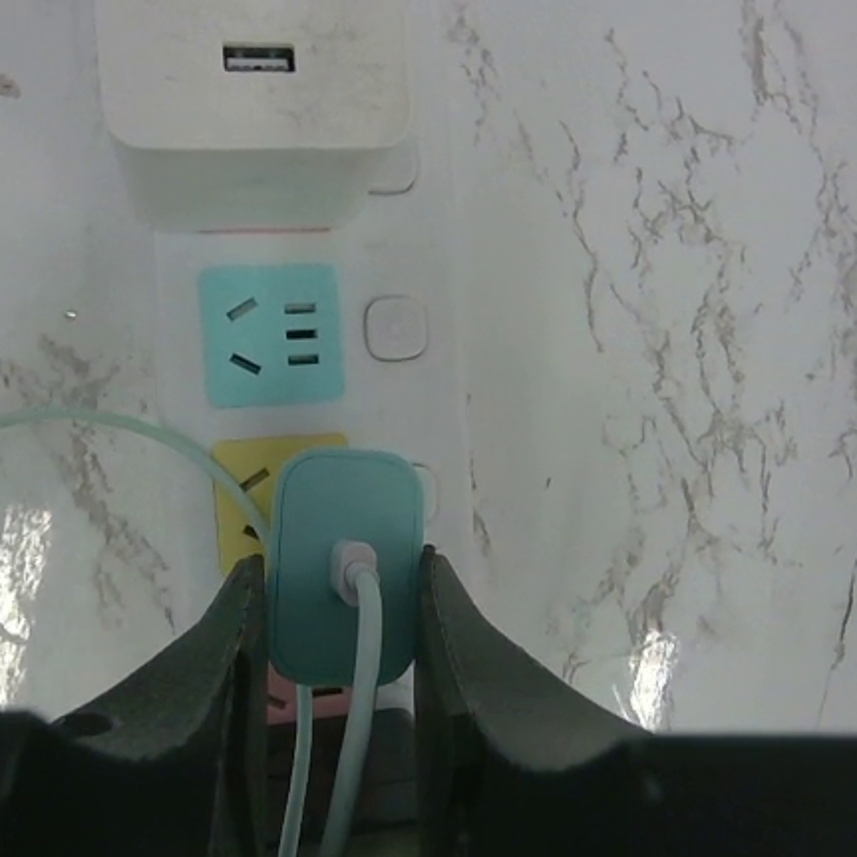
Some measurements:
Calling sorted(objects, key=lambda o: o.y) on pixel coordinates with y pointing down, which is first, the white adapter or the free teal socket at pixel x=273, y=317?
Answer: the white adapter
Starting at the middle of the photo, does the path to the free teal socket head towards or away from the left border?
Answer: towards
